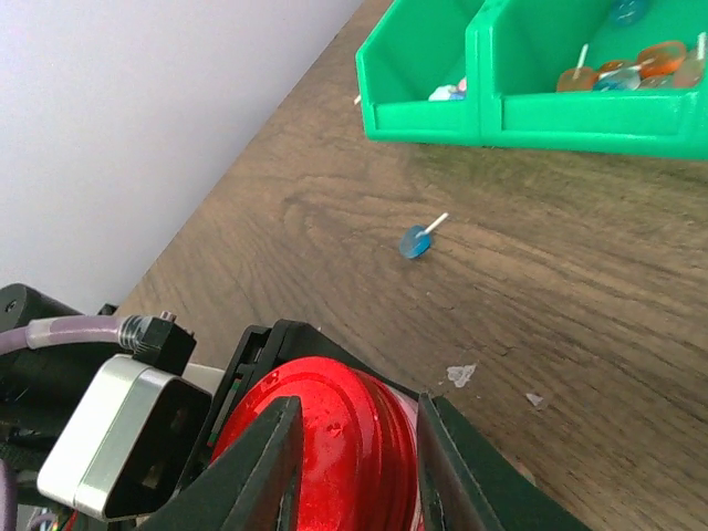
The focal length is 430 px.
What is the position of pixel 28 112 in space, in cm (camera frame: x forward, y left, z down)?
(52.8, 40.1, -19.0)

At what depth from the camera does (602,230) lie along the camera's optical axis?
0.728 feet

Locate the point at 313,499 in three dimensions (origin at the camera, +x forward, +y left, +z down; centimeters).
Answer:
(10.0, 0.9, 5.5)

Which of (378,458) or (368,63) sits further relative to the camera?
(368,63)

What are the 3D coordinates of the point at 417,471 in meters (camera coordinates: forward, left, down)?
(0.101, -0.016, 0.049)

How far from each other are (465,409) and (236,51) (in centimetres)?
60.3

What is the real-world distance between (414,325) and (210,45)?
0.540m

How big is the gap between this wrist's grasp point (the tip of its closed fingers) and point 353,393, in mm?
15

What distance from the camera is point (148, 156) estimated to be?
2.013ft

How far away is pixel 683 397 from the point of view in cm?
16.7

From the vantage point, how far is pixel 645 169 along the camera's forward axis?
0.223 metres

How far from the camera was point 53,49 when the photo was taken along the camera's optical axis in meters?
0.520

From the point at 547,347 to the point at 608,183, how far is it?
0.324ft

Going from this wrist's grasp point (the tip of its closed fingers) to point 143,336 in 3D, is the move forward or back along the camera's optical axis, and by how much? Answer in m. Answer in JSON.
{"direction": "forward", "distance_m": 0.053}

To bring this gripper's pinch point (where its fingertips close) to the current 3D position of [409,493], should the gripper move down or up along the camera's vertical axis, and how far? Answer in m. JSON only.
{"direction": "down", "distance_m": 0.019}

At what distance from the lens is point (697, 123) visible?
177 millimetres

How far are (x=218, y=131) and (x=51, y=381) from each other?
21.05 inches

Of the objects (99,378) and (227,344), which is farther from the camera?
(227,344)

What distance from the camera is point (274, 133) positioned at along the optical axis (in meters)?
0.582

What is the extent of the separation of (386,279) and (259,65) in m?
0.490

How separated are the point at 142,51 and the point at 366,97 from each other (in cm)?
39.5

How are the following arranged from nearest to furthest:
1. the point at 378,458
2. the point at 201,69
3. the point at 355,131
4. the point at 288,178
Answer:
the point at 378,458 → the point at 355,131 → the point at 288,178 → the point at 201,69

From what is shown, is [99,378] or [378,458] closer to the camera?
[378,458]

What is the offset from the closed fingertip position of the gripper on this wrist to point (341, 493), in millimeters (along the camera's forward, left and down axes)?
(1, 4, 17)

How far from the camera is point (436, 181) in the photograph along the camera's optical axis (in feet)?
1.059

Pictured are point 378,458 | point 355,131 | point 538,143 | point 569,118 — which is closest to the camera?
point 378,458

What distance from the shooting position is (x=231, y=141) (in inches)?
26.16
